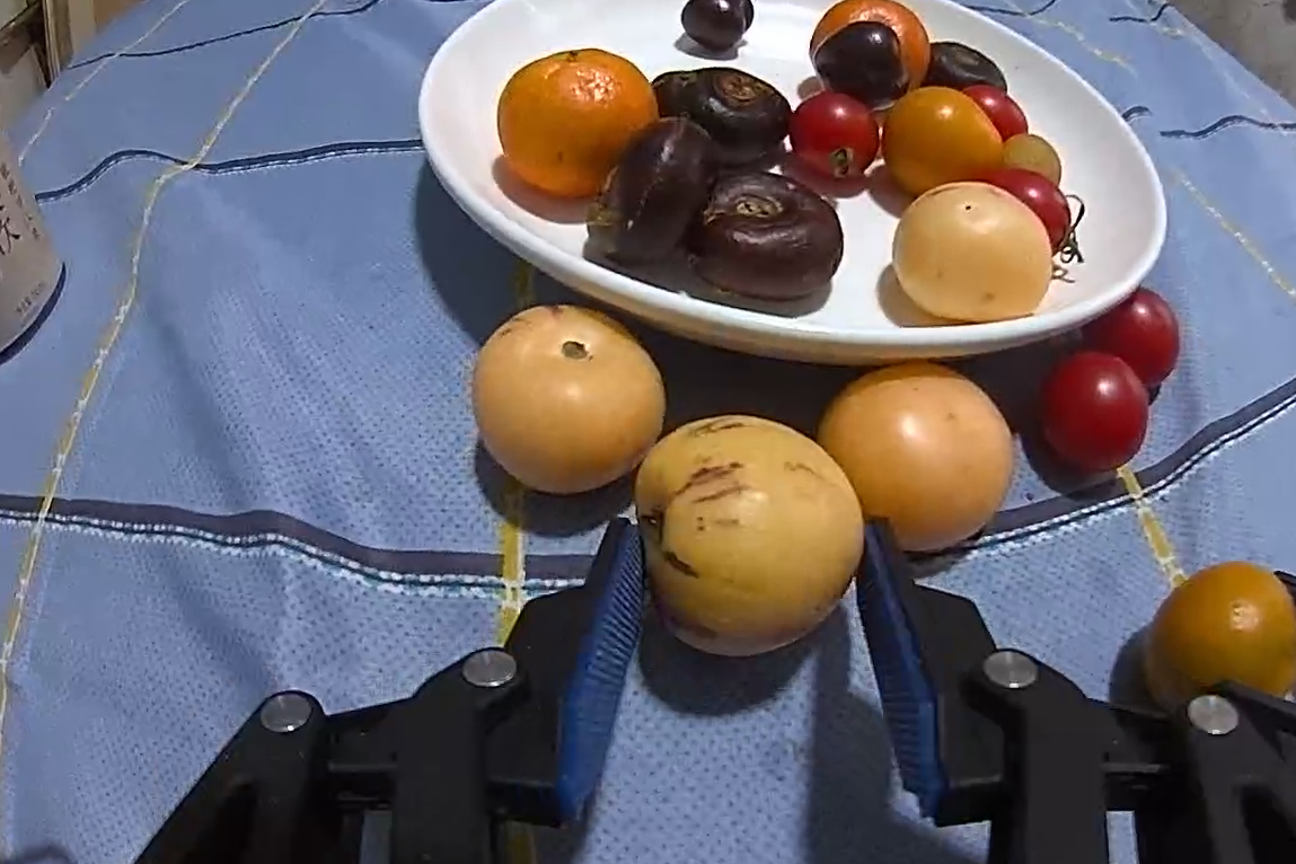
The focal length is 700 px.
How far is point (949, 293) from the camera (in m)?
0.166
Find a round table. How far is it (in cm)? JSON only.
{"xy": [194, 257], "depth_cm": 17.5}
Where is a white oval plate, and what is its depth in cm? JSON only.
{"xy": [1119, 156], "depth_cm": 22.6}
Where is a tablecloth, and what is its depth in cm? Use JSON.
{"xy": [194, 415], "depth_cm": 14.1}
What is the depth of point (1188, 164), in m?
0.296
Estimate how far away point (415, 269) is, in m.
0.189
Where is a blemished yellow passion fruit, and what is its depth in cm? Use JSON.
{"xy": [749, 534], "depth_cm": 10.3}
